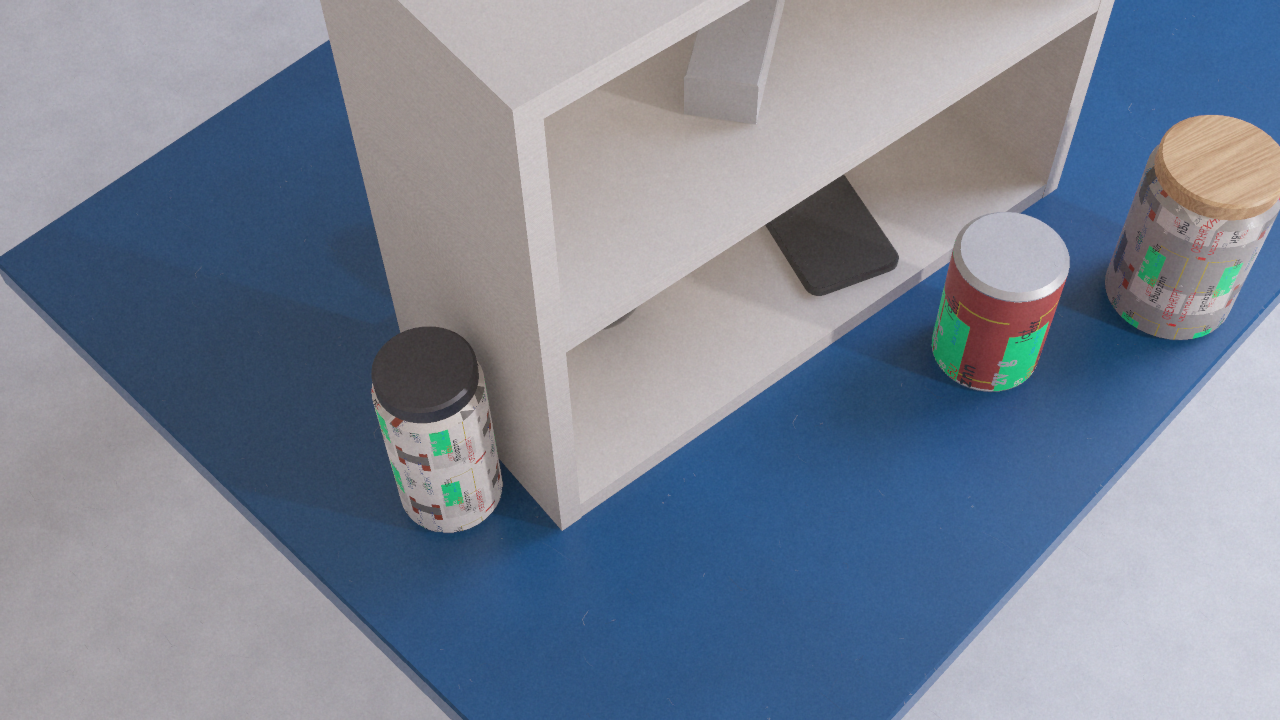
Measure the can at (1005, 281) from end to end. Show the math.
Physical size ≈ 12.5 cm
Edge pixels: (978, 390), (1022, 214)
Size in the image = sqrt((1022 - 978)^2 + (390 - 214)^2) = 181 px
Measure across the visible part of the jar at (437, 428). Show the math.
Physical size ≈ 6.4 cm
Edge pixels: (384, 439), (491, 419)
Size in the image = sqrt((491 - 384)^2 + (439 - 419)^2) = 109 px
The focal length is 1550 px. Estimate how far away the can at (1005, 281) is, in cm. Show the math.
Depth = focal length * physical size / size in the image = 1550 * 12.5 / 181 = 107.0 cm
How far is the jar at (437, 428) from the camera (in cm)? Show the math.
Depth = focal length * physical size / size in the image = 1550 * 6.4 / 109 = 91.0 cm
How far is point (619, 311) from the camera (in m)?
0.869
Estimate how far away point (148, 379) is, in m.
1.080
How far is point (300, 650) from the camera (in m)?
1.646
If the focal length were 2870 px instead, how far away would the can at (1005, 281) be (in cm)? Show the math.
Depth = focal length * physical size / size in the image = 2870 * 12.5 / 181 = 198.2 cm
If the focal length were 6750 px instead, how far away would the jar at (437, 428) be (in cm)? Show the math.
Depth = focal length * physical size / size in the image = 6750 * 6.4 / 109 = 396.3 cm
